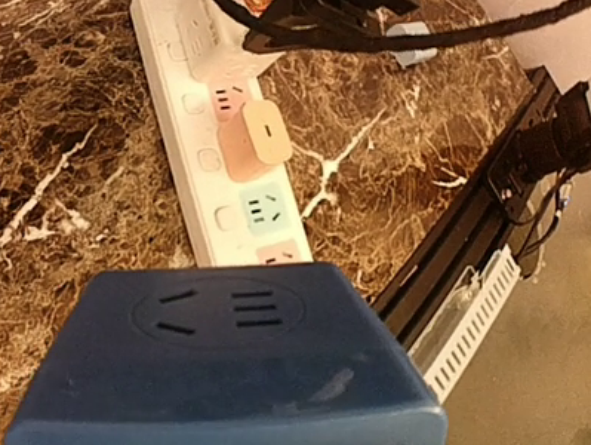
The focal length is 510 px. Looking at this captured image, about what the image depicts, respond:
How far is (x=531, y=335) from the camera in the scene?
1.782ft

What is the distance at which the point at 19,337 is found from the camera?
277mm

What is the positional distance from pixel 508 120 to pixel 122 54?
485mm

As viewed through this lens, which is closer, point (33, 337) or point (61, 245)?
point (33, 337)

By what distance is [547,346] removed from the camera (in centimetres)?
55.9

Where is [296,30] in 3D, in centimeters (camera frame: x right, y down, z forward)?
(0.2, -10.1, 25.8)

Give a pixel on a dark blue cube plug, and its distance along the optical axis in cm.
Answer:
(224, 393), 6.4 cm

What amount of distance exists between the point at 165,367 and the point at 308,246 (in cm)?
33.6

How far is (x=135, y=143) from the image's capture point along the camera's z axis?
1.127ft

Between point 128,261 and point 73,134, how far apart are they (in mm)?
95

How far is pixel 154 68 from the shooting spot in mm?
337

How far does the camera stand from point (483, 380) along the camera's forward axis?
1.592ft

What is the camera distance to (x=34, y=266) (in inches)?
11.43

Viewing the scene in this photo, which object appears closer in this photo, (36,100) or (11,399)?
(11,399)

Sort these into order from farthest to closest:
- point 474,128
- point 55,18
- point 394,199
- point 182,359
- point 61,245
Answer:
point 474,128 → point 394,199 → point 55,18 → point 61,245 → point 182,359

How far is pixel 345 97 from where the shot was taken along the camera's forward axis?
46.2cm

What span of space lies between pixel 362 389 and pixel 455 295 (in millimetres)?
444

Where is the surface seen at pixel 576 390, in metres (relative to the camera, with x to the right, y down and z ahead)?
(0.377, 0.225, 0.586)
